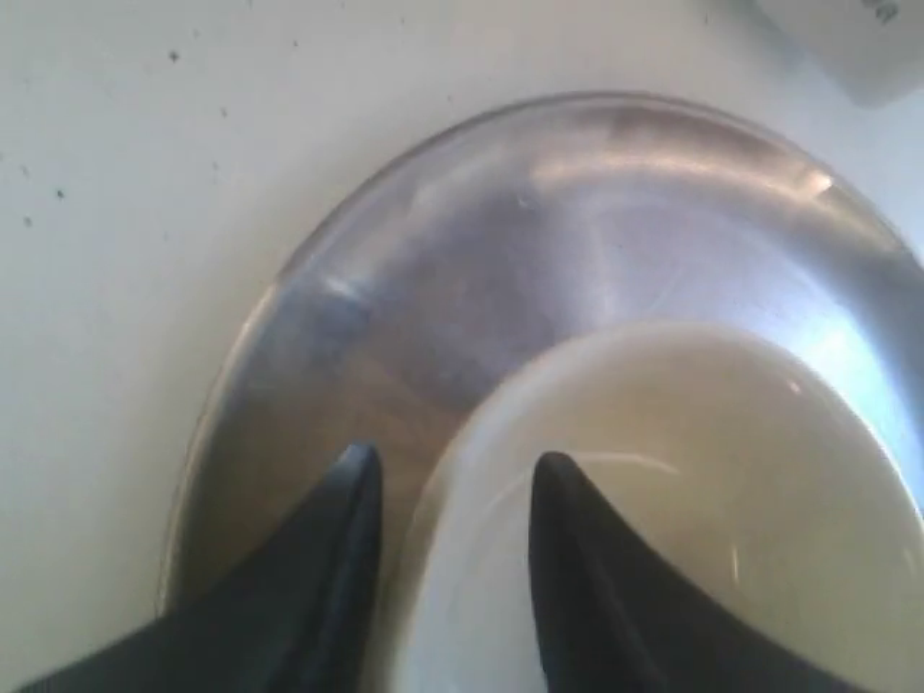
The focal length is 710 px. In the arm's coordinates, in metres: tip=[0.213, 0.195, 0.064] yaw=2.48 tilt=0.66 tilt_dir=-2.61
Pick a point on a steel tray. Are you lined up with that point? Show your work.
Steel tray: at (547, 244)
Going straight down, the gripper lands at: (390, 501)
Error right in the image ≈ 0.041 m
Error up in the image ≈ 0.069 m
Image right, in the arm's axes = (cos(yaw), sin(yaw)) = (cos(2.48), sin(2.48)) = (-0.789, 0.614)
Image up, in the arm's axes = (-sin(yaw), cos(yaw)) = (-0.614, -0.789)
Move = error right × image right + error up × image up = 0.041 × (-0.789, 0.614) + 0.069 × (-0.614, -0.789) = (-0.075, -0.029) m
Goal = tip + move = (0.213, 0.195) + (-0.075, -0.029) = (0.138, 0.166) m
Length of the move = √((-0.075)² + (-0.029)²) = 0.080 m
Lined up (within 0.02 m)? 0.080 ≥ 0.02, so no
